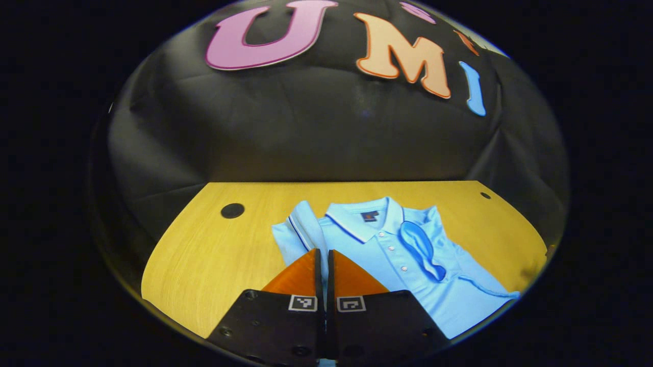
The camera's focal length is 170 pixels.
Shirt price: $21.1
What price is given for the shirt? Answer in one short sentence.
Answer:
The shirt's price is $21.1.
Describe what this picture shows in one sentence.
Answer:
A gripper with orange fingers is in front of a light blue polo shirt lying on a wooden table, with colourful letters on a dark backdrop behind it.
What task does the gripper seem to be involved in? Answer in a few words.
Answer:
Folding a shirt
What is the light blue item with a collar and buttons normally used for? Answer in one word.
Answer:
Wearing
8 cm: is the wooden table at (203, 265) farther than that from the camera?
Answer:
yep
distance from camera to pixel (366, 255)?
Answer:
21.6 cm
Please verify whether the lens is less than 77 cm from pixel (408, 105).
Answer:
yep
